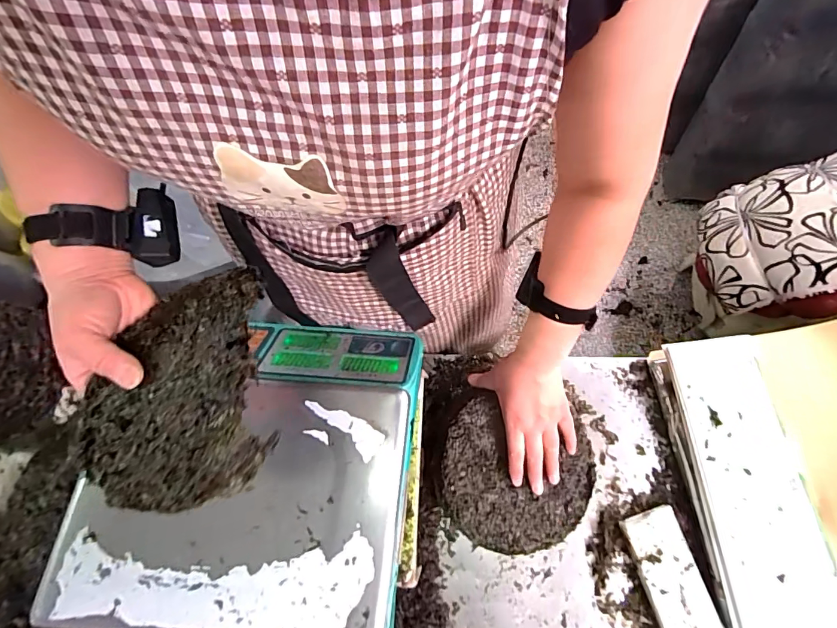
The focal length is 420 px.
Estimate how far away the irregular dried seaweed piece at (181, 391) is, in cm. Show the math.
Edge pixels: (181, 287), (181, 512)
Physical size ≈ 18.1 cm
Apparent size = 512 − 287 = 225 px
Distance from the camera = focal length × physical size ÷ apparent size = 420 × 18.1 ÷ 225 = 33.8 cm
